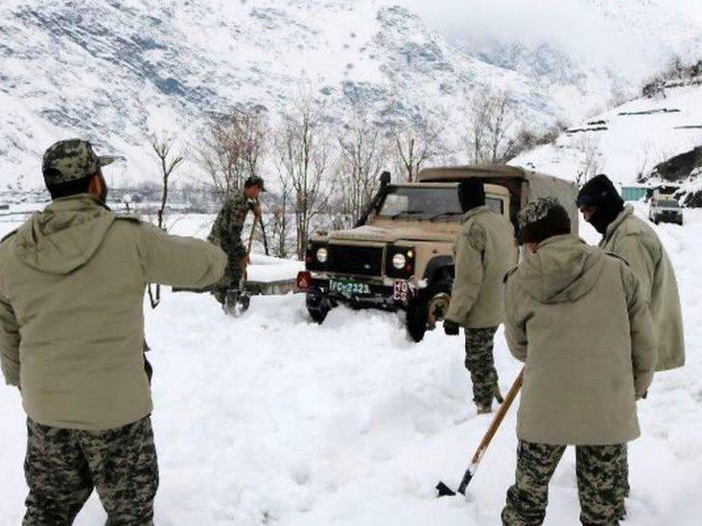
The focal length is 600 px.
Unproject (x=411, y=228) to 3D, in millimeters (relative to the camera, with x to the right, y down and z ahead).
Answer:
(850, -480, 8305)

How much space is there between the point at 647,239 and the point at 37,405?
3079 millimetres

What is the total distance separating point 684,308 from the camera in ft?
26.9

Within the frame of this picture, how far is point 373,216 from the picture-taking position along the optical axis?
9.04m

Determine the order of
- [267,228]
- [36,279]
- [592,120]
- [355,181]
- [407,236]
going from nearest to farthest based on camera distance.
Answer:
1. [36,279]
2. [407,236]
3. [267,228]
4. [355,181]
5. [592,120]

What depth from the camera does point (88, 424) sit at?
95.9 inches

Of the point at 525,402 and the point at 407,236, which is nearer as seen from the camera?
the point at 525,402

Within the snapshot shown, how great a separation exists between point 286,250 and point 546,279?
1132 inches

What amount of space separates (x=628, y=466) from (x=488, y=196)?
15.6ft

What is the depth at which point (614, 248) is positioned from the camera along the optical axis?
10.8 ft

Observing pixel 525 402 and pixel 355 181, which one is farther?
pixel 355 181

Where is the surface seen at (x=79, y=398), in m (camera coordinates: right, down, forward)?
(-1.05, 0.53, 2.42)

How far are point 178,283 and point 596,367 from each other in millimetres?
1822

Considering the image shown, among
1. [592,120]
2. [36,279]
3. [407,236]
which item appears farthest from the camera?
[592,120]

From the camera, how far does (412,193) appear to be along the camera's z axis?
8825 mm

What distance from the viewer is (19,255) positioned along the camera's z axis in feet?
7.77

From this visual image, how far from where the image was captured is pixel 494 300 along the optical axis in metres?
4.93

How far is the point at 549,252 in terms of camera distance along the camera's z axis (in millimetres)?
2522

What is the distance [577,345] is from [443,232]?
5.62 meters

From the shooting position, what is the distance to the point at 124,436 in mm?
2555

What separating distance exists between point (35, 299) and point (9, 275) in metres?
0.14

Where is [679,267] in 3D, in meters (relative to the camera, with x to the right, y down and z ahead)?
(6.57, 0.09, 11.63)

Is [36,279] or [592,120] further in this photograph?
[592,120]
